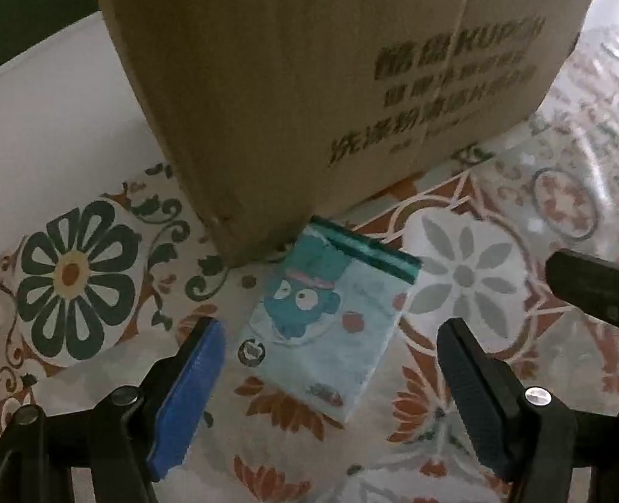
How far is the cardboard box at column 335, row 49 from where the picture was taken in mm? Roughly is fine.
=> 90 mm
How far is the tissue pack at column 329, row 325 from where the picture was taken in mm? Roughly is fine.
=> 135 mm
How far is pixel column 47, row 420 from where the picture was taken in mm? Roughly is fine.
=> 70 mm
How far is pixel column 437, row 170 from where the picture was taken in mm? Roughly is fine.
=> 198 mm
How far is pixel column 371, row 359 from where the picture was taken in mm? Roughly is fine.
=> 129 mm
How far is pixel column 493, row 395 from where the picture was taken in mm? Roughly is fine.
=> 75 mm
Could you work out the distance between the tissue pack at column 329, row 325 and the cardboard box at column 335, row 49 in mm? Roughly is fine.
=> 94 mm
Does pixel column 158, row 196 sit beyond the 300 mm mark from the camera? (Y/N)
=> N
